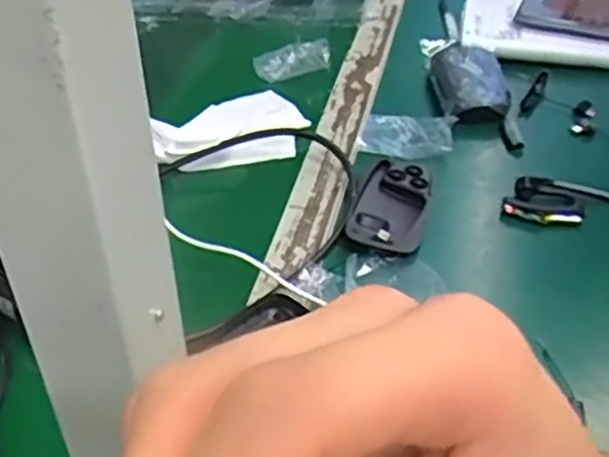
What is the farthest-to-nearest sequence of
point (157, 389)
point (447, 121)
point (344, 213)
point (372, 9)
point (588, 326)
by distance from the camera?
point (372, 9), point (447, 121), point (344, 213), point (588, 326), point (157, 389)

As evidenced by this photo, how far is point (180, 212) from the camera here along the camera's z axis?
2.172 feet

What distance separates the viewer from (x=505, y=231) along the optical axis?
1.913ft

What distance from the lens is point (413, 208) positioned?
1.921 ft

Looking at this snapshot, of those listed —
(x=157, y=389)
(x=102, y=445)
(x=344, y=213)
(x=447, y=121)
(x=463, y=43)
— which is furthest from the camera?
(x=463, y=43)

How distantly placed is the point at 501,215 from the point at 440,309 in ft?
1.531

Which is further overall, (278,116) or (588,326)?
(278,116)

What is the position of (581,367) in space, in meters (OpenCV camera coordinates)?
(0.168, 0.085, 0.491)

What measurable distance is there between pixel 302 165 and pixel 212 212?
96 millimetres

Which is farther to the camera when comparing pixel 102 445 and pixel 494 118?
pixel 494 118

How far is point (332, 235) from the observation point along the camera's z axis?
56.8cm

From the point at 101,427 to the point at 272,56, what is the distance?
0.594 m

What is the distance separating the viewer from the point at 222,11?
0.849 meters

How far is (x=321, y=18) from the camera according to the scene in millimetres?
852

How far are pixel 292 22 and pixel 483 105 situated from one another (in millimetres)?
270

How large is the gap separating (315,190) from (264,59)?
234mm

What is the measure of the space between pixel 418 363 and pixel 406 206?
46.3cm

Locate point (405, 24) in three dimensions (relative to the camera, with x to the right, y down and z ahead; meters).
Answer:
(0.122, -0.251, 0.926)

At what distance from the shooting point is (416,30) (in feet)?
2.923

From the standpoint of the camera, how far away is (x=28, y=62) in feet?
0.515

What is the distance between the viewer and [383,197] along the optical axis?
0.597 metres

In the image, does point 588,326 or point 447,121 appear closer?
point 588,326

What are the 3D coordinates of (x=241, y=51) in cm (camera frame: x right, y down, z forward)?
(-7.3, -20.5, 84.9)
